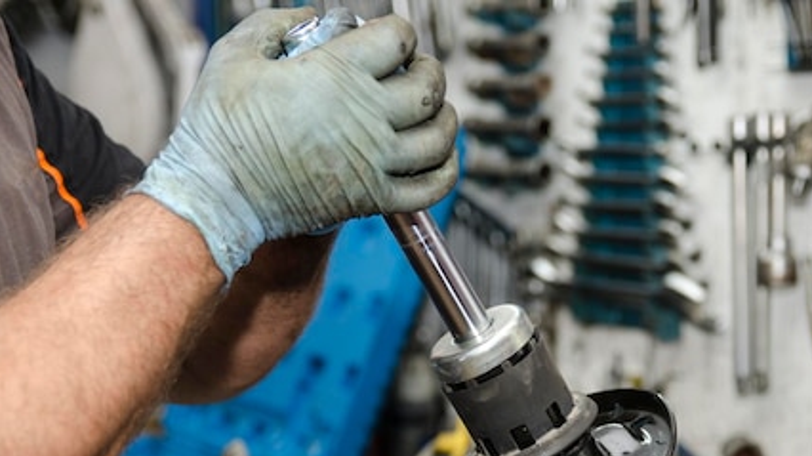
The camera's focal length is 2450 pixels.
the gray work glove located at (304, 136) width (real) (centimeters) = 10.8
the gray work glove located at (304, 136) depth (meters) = 1.184
